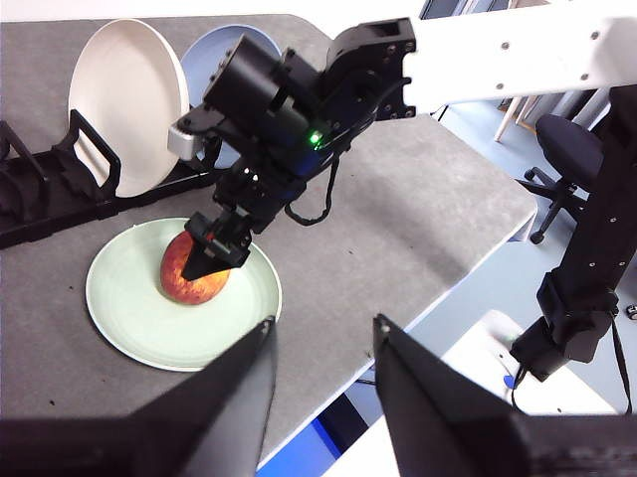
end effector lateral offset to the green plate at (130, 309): left by 201 mm
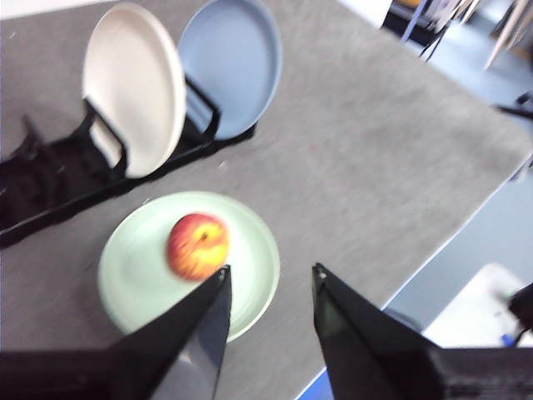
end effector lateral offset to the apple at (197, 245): left by 82 mm
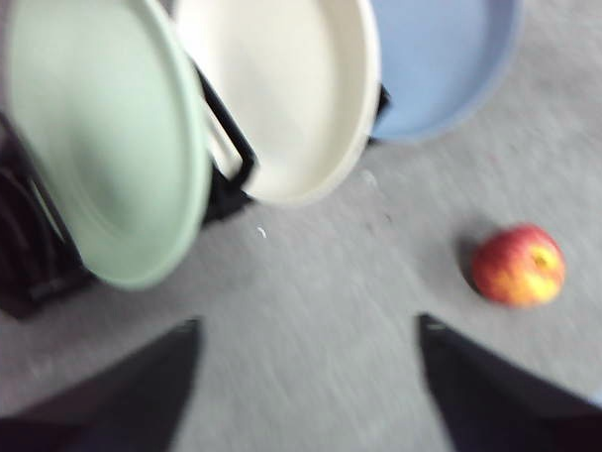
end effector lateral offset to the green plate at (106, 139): left by 132 mm
